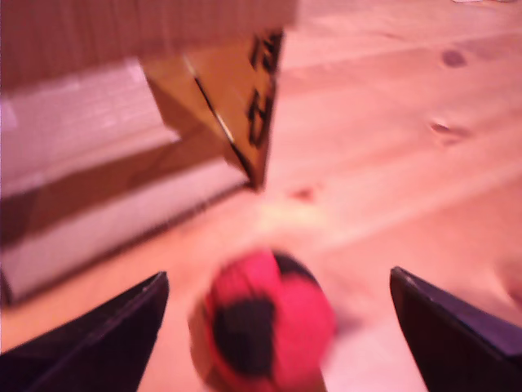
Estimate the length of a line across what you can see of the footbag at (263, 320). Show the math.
Actual size ≈ 5.1 cm
Opposite edges: (207, 322), (335, 319)
Apparent size = sqrt((335 - 207)^2 + (322 - 319)^2) = 128 px
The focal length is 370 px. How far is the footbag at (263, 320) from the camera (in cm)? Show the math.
Depth = focal length * actual size / apparent size = 370 * 5.1 / 128 = 14.7 cm
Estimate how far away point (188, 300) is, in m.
0.181
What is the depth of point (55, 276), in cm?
17.6
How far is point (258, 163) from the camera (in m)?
0.221
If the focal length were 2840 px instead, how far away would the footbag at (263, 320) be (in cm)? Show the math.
Depth = focal length * actual size / apparent size = 2840 * 5.1 / 128 = 113.2 cm
